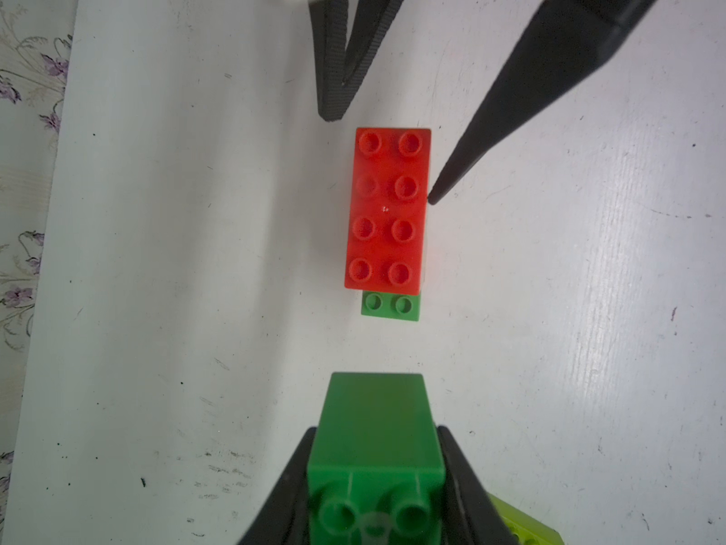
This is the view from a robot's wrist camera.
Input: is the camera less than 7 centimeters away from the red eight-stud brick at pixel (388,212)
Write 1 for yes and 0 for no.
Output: 0
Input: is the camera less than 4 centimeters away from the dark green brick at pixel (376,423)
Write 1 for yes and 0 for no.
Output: 0
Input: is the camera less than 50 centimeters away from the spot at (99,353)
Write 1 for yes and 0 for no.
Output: 1
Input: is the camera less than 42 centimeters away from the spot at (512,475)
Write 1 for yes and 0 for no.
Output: 1
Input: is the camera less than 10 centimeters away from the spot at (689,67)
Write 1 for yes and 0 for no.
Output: 0
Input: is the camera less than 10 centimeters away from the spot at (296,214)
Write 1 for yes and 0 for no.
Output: 0
